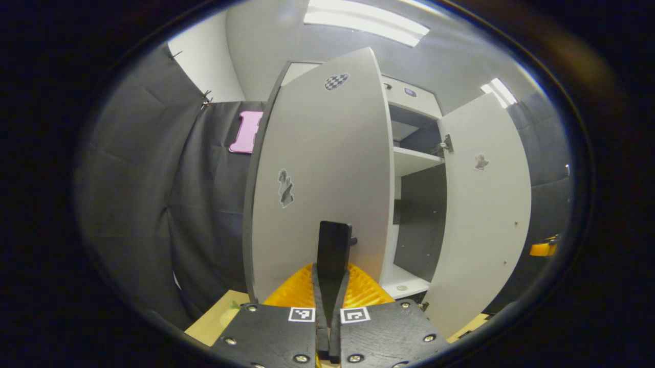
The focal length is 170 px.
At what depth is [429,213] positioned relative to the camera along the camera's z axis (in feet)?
0.788

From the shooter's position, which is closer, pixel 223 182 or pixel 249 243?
pixel 249 243

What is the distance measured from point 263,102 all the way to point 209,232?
1.714 ft

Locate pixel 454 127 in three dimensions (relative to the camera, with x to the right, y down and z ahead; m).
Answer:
(0.193, -0.102, 0.178)

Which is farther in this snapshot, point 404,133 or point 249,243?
point 404,133

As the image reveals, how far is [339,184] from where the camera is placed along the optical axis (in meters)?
0.124

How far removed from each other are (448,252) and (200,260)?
572 millimetres

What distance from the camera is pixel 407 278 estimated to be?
236mm

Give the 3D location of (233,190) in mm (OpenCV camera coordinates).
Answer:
(-247, 12, 380)

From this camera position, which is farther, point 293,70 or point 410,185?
point 410,185

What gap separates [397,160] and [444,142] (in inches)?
3.50

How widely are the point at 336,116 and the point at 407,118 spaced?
0.179 m

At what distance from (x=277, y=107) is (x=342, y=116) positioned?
0.314 ft

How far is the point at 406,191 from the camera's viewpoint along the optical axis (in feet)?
1.038

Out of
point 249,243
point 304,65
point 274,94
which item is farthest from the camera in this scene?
point 304,65

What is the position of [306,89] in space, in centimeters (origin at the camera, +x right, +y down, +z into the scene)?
(-2.4, -12.7, 15.7)

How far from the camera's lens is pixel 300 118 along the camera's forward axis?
152 millimetres

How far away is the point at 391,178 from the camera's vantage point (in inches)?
4.08

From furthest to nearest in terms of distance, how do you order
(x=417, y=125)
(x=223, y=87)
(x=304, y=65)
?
(x=223, y=87) > (x=417, y=125) > (x=304, y=65)

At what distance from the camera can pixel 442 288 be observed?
156 mm

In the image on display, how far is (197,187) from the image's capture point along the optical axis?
344 millimetres

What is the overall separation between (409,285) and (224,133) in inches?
24.82

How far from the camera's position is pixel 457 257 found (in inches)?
6.03
